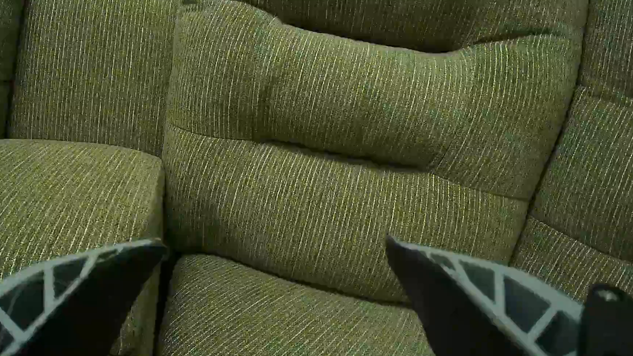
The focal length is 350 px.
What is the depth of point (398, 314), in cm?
52.0
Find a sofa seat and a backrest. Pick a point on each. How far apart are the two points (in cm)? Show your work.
Sofa seat: at (3, 207), depth ≈ 34.6 cm
Backrest: at (373, 76), depth ≈ 53.2 cm
Gap across the image ≈ 47.2 cm
Depth gap = 53.2 - 34.6 = 18.6 cm
Distance = √(gap across the image² + depth gap²) = √(47.2² + 18.6²) = 50.7 cm
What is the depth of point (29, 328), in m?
0.061
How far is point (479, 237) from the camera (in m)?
0.497
